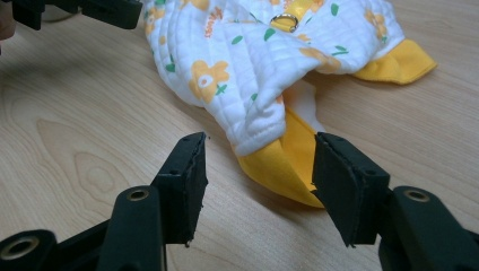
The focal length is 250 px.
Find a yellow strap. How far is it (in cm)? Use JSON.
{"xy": [284, 22], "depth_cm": 21.9}
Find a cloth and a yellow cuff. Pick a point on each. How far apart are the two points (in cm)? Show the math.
Cloth: pixel (232, 59), depth ≈ 14.7 cm
Yellow cuff: pixel (403, 66), depth ≈ 18.4 cm
Difference across the image ≈ 12.9 cm
Depth difference = 18.4 - 14.7 = 3.7 cm
Distance = √(difference across the image² + depth difference²) = √(12.9² + 3.7²) = 13.4 cm
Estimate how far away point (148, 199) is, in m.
0.065
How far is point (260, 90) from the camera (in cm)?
11.0
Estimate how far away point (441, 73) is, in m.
0.186
